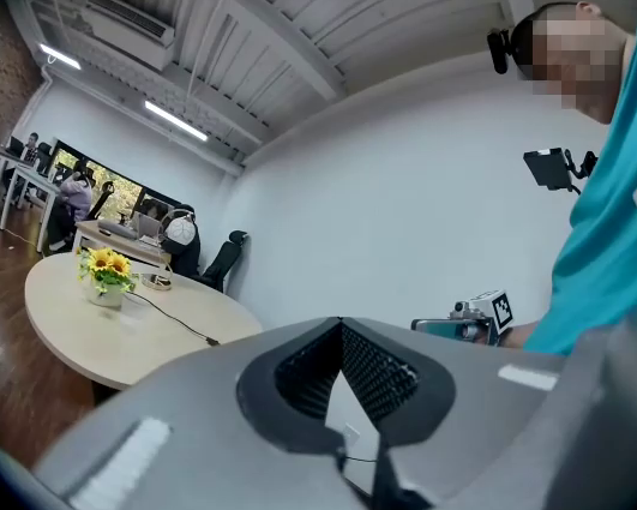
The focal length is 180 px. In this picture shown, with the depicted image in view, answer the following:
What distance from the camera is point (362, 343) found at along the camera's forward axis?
0.084 metres

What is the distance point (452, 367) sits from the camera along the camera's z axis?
52 mm

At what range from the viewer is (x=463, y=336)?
0.233 m

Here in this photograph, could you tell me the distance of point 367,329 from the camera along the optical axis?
0.090 metres

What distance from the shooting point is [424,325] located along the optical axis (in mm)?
264

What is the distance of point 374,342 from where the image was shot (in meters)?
0.076

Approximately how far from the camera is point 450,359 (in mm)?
57

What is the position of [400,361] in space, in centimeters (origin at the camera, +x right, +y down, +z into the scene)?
(3.0, 4.2, 6.2)

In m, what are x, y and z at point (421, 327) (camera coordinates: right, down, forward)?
(0.166, 0.123, 0.265)

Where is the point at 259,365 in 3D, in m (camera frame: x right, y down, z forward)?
(-0.023, 0.042, 0.064)

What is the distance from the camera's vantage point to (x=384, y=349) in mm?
70

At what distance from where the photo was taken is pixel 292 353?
0.235ft
